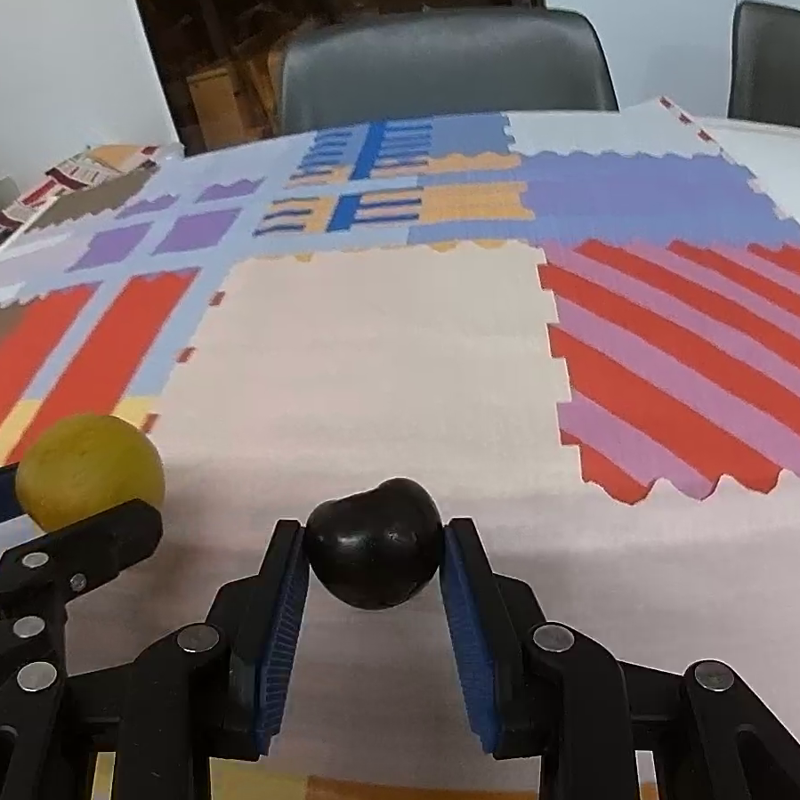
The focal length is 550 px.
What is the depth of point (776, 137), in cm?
38.8
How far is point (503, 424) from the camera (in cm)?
20.8
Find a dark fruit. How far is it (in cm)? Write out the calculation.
Pixel: (376, 544)
Edge pixels: (313, 570), (441, 526)
Size in pixels = sqrt((441 - 313)^2 + (570 - 526)^2) = 135 px
True size: about 2.7 cm
Depth = focal length * true size / size in pixels = 550 * 2.7 / 135 = 11.0 cm
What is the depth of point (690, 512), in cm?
16.5
